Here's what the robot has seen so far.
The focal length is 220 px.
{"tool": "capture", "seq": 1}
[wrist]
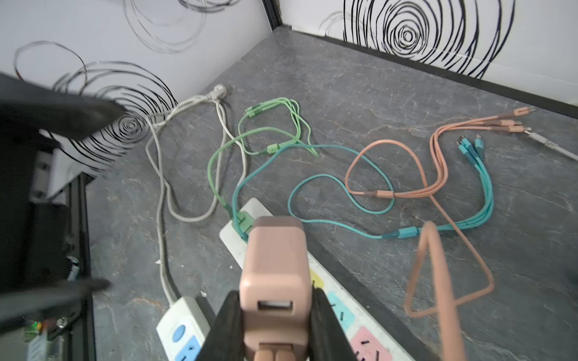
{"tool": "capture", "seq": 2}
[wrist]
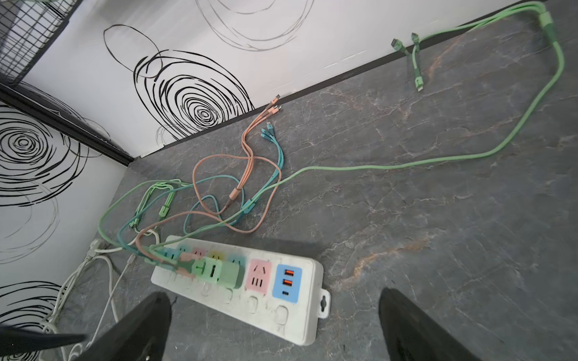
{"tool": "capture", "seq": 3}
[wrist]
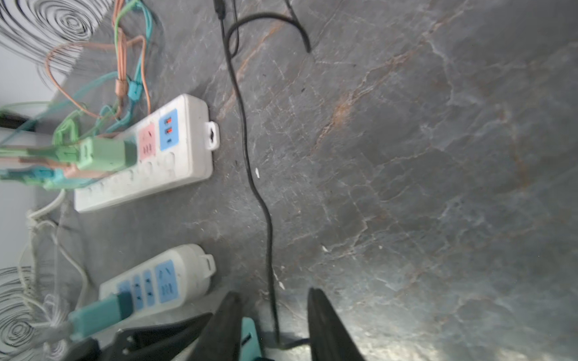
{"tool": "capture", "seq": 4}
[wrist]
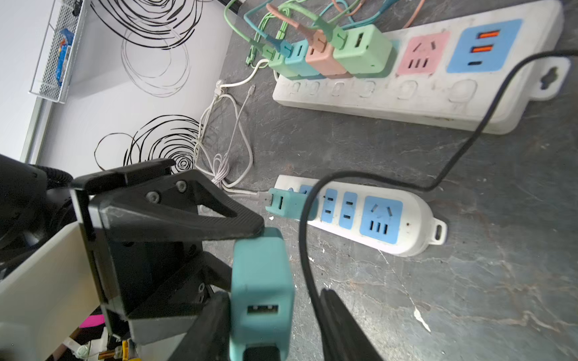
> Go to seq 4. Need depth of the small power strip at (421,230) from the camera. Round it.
18 centimetres
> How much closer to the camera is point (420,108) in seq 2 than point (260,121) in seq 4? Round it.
15 centimetres
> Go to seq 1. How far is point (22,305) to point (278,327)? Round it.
11 centimetres
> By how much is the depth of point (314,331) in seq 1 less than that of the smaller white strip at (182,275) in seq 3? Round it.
13 centimetres
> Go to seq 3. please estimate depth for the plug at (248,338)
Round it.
18 centimetres
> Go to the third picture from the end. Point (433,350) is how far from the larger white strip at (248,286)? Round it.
25 centimetres
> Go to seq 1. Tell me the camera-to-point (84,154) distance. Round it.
59 centimetres
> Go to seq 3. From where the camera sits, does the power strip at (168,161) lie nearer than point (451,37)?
no
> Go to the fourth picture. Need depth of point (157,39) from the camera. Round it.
65 centimetres
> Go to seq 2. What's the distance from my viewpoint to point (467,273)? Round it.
22 centimetres
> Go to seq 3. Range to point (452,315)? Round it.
13 centimetres
